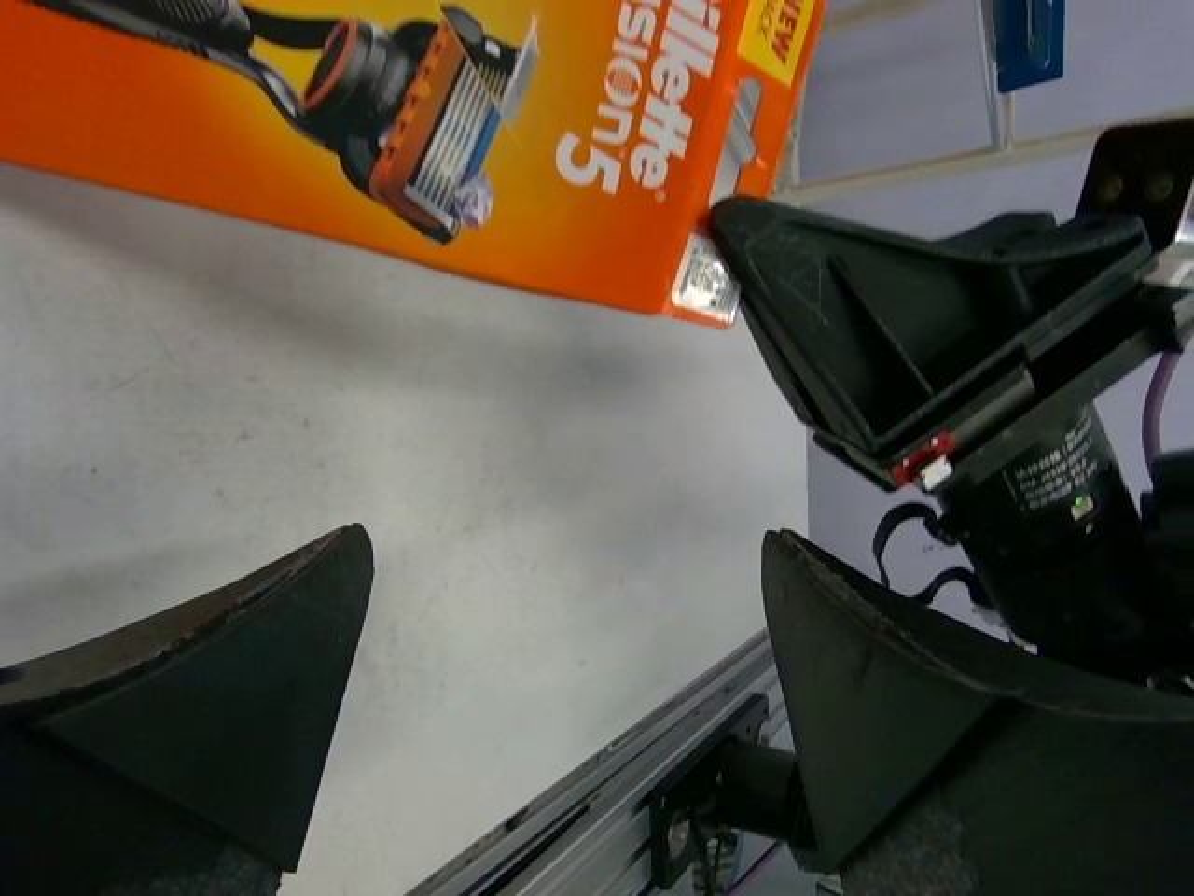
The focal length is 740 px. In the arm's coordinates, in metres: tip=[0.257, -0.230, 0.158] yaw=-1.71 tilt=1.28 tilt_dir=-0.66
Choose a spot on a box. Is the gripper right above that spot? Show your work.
Box: at (528, 144)
Going straight down, the gripper lands at: (187, 530)
Error right in the picture ≈ 0.011 m
Error up in the picture ≈ 0.095 m
Picture right, in the arm's axes = (cos(yaw), sin(yaw)) = (cos(-1.71), sin(-1.71)) = (-0.139, -0.990)
Picture up, in the arm's axes = (-sin(yaw), cos(yaw)) = (0.990, -0.139)
Move = error right × picture right + error up × picture up = 0.011 × (-0.139, -0.990) + 0.095 × (0.990, -0.139) = (0.093, -0.024) m
Target = tip + move = (0.257, -0.230) + (0.093, -0.024) = (0.350, -0.254) m
Distance to move = √(0.093² + (-0.024)²) = 0.096 m
Lined up (within 0.02 m)? 0.096 ≥ 0.02, so no
